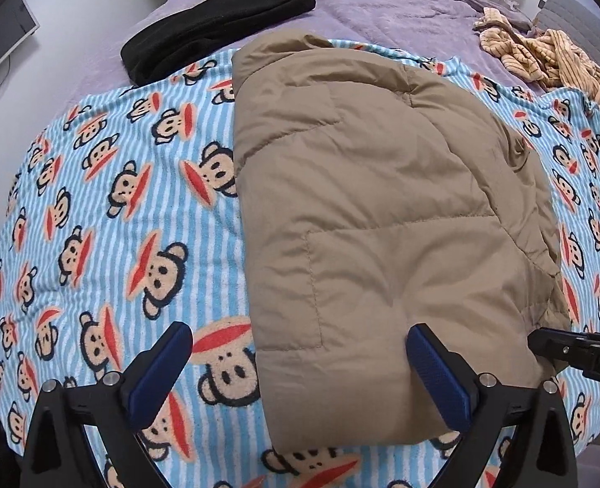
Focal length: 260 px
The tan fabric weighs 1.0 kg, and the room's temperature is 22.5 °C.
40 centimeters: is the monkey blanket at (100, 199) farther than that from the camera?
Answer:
no
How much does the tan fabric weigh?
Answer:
The tan fabric weighs 1.0 kg.
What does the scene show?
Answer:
A tan piece of fabric, possibly a garment, lies on a blue-and-white striped blanket printed with cartoon monkey faces. A folded black cloth and a bunched orange-tan cloth lie further back on a purple surface. Dark gripper fingers with blue pads reach in from the bottom, and part of another dark gripper shows at the right edge.
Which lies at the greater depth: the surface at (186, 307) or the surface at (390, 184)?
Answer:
surface at (186, 307)
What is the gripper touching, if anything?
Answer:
The gripper at the bottom is open and doesn't appear to hold anything, though its right finger is over or against the tan fabric.
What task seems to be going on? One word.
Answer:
Folding
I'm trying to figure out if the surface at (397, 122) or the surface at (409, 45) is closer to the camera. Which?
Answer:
surface at (397, 122)
